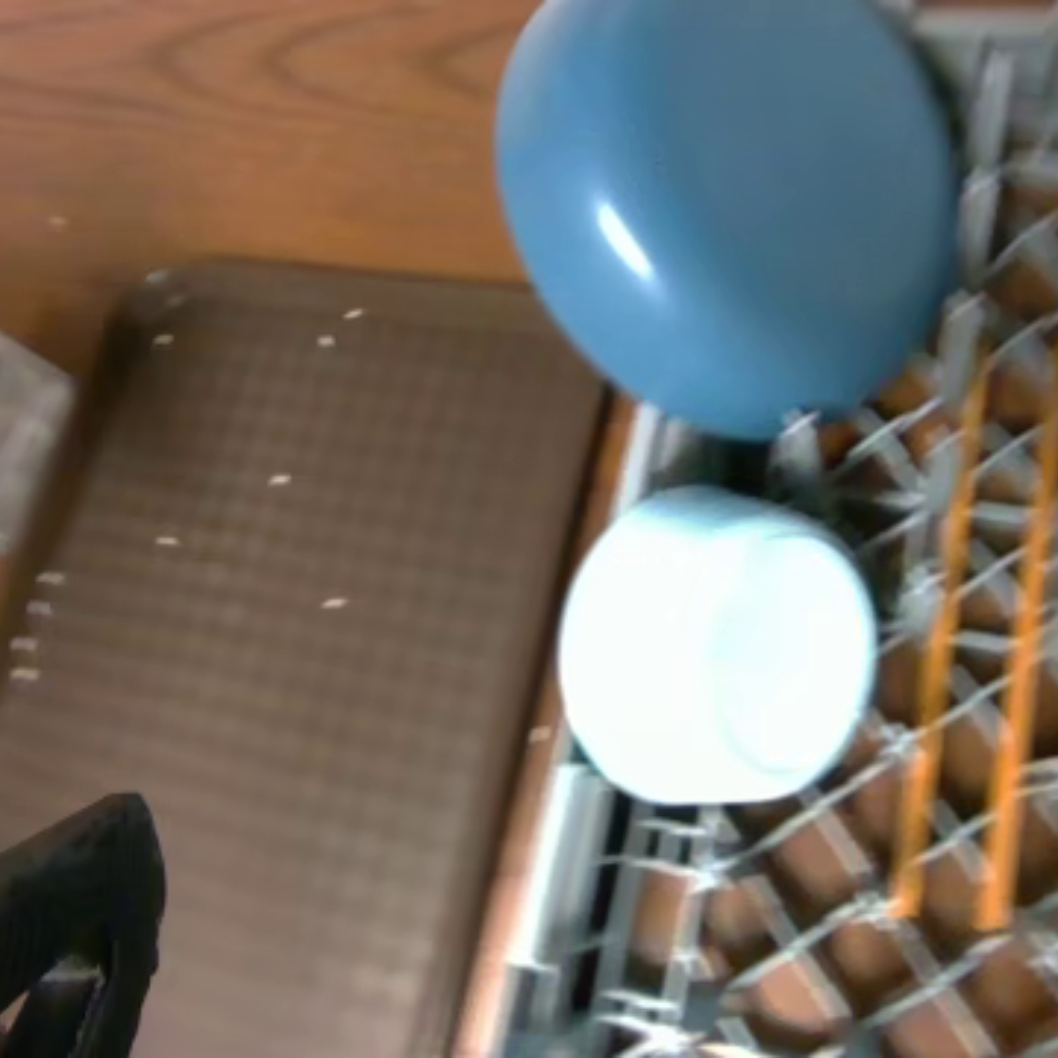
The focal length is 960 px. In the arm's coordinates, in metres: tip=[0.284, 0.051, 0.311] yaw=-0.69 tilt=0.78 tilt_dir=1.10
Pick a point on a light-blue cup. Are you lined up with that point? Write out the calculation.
Light-blue cup: at (730, 157)
Spot straight below the gripper: (823, 854)
Gap right in the picture ≈ -0.014 m
Gap up in the picture ≈ 0.227 m
Picture right, in the arm's axes = (cos(yaw), sin(yaw)) = (cos(-0.69), sin(-0.69)) = (0.771, -0.637)
Picture up, in the arm's axes = (-sin(yaw), cos(yaw)) = (0.637, 0.771)
Move = gap right · picture right + gap up · picture up = -0.014 · (0.771, -0.637) + 0.227 · (0.637, 0.771) = (0.134, 0.184) m
New position = tip + move = (0.284, 0.051) + (0.134, 0.184) = (0.418, 0.235) m
Length of the move = √(0.134² + 0.184²) = 0.228 m
Lined up (within 0.02 m)? 0.228 ≥ 0.02, so no
